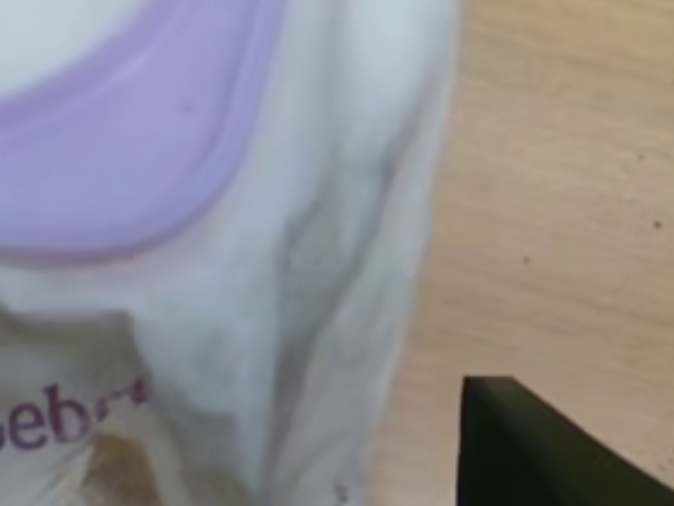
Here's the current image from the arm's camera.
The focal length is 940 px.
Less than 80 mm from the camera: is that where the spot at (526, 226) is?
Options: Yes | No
No

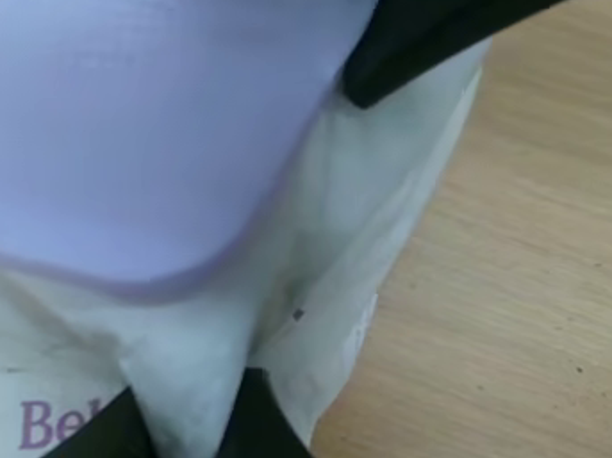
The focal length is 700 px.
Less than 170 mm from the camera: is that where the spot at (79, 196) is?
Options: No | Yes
Yes

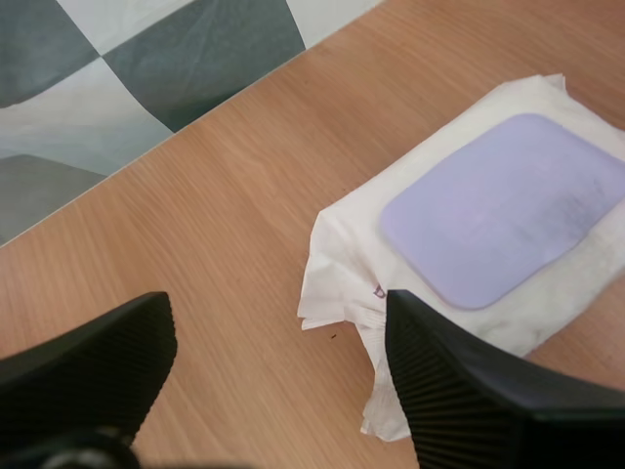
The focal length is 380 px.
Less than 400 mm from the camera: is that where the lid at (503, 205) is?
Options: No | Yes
Yes

